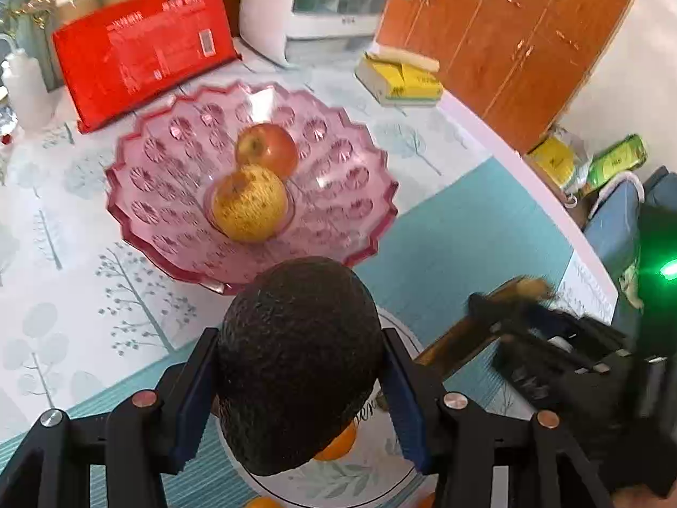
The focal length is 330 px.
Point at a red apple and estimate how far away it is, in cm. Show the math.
Position in the image: (268, 151)
Opposite edges: (236, 140), (299, 157)
Size in the image = √((299 - 236)² + (157 - 140)²) = 65 px
Physical size ≈ 6.9 cm
Distance = focal length · physical size / size in the image = 330 · 6.9 / 65 = 35.0 cm
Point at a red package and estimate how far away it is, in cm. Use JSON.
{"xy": [146, 48], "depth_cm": 35.3}
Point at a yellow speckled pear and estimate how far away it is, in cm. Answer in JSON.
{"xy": [250, 203], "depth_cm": 28.2}
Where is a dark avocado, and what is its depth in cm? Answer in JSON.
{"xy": [300, 366], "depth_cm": 8.9}
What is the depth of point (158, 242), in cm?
25.5
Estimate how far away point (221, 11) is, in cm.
41.7
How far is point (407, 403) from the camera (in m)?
0.078
